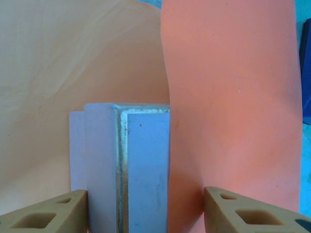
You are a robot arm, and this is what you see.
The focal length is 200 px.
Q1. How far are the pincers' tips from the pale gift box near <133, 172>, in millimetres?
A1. 36mm

